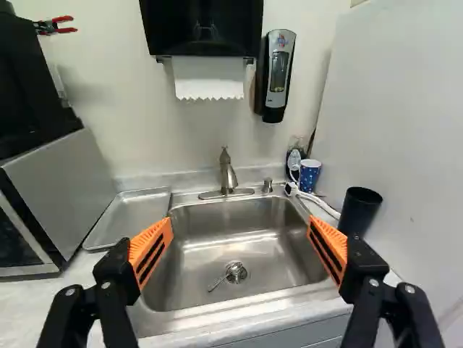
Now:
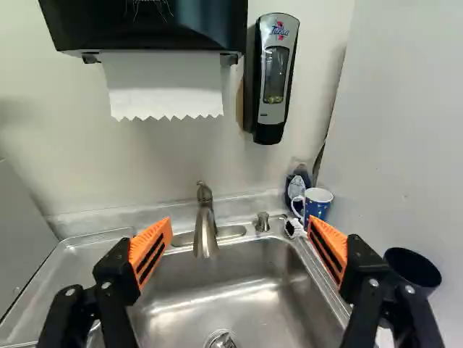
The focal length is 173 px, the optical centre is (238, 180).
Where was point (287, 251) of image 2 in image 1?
[286, 207]
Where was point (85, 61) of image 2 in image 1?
[157, 61]
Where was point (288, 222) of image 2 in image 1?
[287, 185]
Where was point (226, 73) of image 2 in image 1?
[245, 71]
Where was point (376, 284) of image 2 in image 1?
on the gripper
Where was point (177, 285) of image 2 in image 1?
[202, 229]
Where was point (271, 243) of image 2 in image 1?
[273, 200]
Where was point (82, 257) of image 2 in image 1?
[134, 204]
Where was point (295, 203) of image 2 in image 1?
[293, 171]
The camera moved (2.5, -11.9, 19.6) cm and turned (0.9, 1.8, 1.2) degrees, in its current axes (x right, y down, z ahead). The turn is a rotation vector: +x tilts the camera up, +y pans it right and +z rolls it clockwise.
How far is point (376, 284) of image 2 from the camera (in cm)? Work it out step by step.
In image 1: it moves with the camera, so can't triangulate
Depth by eye ≈ 10.1 cm
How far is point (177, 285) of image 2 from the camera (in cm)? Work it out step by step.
In image 1: (202, 229)
Lens distortion: small
Corrected for the turn = (202, 229) rotated by (-0.9, -1.8, -1.2) degrees = (197, 233)
Shift in y = 233 − 285 = -52 px
Pixels from centre = 233 − 180 = 53 px
Depth = (focal length × move down − pixels from centre × move ahead) ÷ shift = (173 × (-11.9) − 53 × 19.6) ÷ (-52) = (-2058.7 − 1038.8) ÷ (-52) = -3097.5 ÷ (-52) = 59.6 cm
